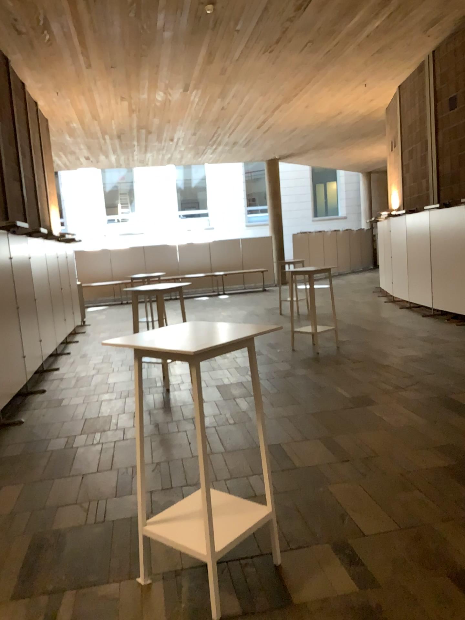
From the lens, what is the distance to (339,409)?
15.2ft

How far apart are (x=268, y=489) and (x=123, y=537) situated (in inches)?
33.4

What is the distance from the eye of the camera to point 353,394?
495 cm

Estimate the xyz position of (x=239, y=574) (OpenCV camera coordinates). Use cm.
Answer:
(4, 129, 247)

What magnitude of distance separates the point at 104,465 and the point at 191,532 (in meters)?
1.73

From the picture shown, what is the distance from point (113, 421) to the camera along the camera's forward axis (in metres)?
4.78

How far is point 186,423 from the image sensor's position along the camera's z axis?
4.68 metres

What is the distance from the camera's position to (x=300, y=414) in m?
4.59

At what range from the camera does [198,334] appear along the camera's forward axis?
7.36ft

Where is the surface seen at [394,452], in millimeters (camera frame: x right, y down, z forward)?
(1158, 1061, 3682)

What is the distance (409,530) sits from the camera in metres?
2.73

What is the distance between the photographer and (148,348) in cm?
213

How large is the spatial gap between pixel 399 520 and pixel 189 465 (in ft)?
5.07

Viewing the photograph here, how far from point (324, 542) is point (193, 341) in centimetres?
135

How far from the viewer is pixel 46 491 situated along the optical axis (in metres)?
3.52

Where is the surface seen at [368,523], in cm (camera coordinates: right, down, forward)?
(74, 120, 283)
